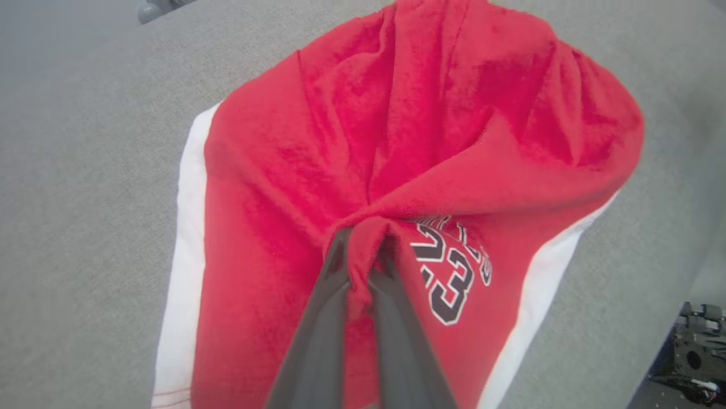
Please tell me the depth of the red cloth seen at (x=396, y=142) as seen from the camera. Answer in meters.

0.167 m.

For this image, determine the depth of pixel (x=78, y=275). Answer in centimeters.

14.7 cm.

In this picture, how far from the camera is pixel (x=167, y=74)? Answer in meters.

0.210 m.

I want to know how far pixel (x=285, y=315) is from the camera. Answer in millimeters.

143 mm.

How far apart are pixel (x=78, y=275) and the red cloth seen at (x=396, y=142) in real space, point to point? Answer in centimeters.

19.4 cm.

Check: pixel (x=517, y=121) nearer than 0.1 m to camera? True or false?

False.

